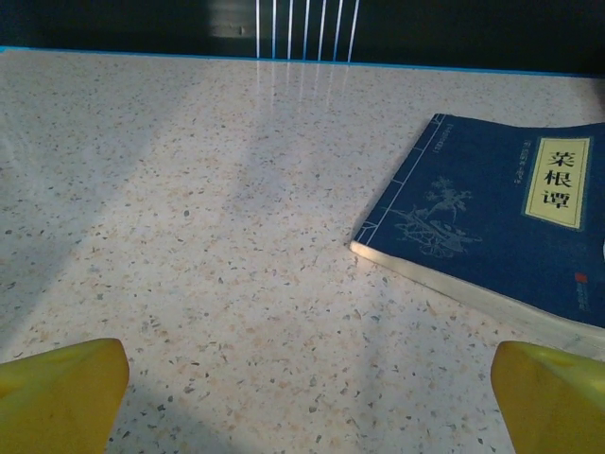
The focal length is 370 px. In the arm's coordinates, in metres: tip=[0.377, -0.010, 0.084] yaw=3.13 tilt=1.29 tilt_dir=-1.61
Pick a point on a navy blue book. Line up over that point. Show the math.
Navy blue book: pixel (488, 217)
Spot straight below the gripper: (290, 449)
Gap right in the image ≈ 0.119 m
Gap up in the image ≈ 0.127 m
Image right, in the arm's axes = (cos(yaw), sin(yaw)) = (cos(3.13), sin(3.13)) = (-1.000, 0.012)
Image up, in the arm's axes = (-sin(yaw), cos(yaw)) = (-0.012, -1.000)
Move = gap right * image right + gap up * image up = 0.119 * (-1.000, 0.012) + 0.127 * (-0.012, -1.000) = (-0.121, -0.126) m
New position = tip + move = (0.377, -0.010) + (-0.121, -0.126) = (0.256, -0.136) m
Distance to move = sqrt((-0.121)^2 + (-0.126)^2) = 0.175 m
Lined up already (within 0.02 m)? 0.175 >= 0.02, so no
